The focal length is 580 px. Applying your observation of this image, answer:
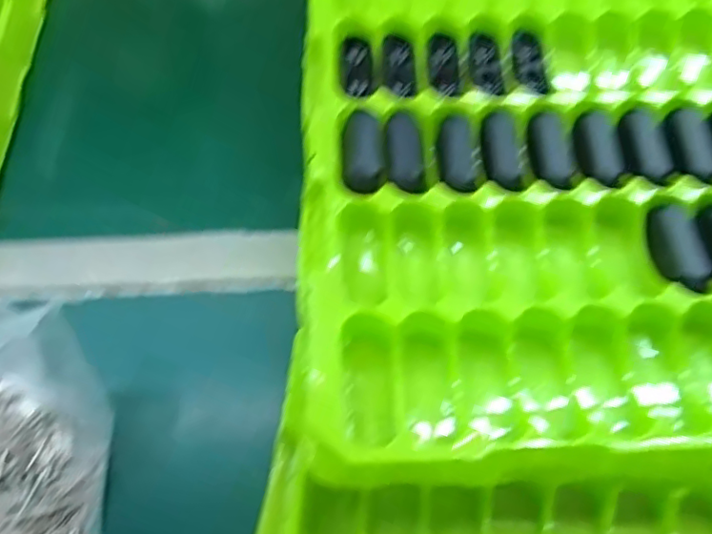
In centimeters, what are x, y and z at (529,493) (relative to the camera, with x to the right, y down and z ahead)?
(9.2, 12.0, 30.2)

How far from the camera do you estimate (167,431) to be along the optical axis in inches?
13.79

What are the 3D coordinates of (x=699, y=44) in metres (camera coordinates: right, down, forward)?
(0.250, -0.162, 0.408)

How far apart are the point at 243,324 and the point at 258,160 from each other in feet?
0.92

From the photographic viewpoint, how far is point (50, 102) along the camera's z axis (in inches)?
19.30

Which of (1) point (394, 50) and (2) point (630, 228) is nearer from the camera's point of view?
(2) point (630, 228)

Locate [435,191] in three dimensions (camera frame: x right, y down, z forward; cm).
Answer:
(4.9, -4.7, 35.6)

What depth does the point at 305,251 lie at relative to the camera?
1.144ft

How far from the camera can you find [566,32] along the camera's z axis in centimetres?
40.9

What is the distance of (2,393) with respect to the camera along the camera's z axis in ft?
1.13

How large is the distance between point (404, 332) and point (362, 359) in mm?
27

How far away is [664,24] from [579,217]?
175 mm

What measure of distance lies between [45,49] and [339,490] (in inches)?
18.00

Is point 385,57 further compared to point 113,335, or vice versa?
point 385,57

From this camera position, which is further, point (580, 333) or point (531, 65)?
point (531, 65)

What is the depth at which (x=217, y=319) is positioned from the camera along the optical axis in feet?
1.26

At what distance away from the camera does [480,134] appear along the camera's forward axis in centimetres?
37.0

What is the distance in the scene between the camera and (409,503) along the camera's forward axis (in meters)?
0.30

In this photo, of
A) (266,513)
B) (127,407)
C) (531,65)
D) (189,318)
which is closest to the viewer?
(266,513)

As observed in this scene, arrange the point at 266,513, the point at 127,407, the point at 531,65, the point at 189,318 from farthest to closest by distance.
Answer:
the point at 531,65 > the point at 189,318 > the point at 127,407 > the point at 266,513

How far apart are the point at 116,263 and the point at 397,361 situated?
0.768ft

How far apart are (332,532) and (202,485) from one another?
11.2 centimetres

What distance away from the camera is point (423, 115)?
0.38 metres
